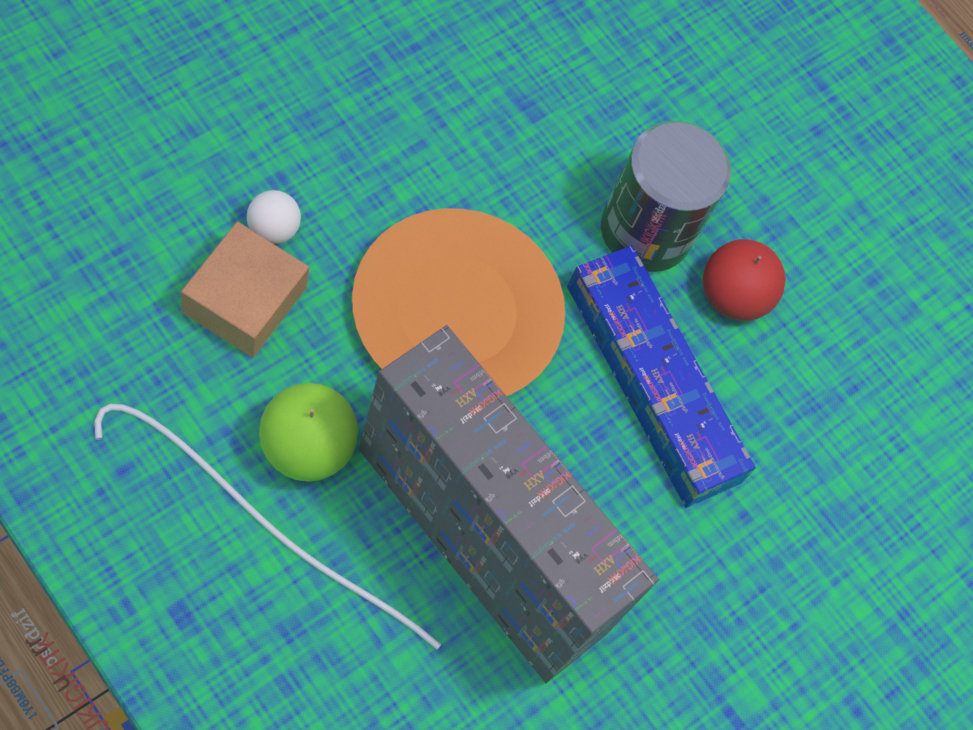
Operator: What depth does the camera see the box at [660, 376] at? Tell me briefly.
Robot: Close to 118.7 centimeters.
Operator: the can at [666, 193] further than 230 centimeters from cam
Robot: no
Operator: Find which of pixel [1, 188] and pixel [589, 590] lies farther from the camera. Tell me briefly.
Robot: Farther: pixel [1, 188]
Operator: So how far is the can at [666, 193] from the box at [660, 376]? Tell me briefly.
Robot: Roughly 13.3 centimeters in a straight line.
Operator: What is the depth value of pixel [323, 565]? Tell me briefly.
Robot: Approximately 112.6 centimeters.
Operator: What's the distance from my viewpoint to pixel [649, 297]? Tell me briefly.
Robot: The camera is 121.0 centimeters from pixel [649, 297].
